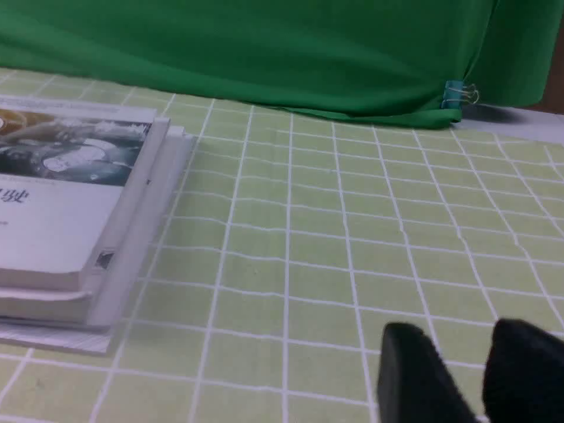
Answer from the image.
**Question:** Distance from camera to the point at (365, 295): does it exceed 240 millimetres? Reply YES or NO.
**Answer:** YES

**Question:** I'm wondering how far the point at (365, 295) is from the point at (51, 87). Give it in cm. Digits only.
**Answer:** 45.4

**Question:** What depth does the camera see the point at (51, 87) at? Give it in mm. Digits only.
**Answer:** 609

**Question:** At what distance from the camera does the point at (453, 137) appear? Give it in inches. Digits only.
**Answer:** 23.6

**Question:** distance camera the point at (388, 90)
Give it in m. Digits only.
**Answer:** 0.617

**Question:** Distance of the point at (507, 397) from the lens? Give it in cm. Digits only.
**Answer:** 10.1

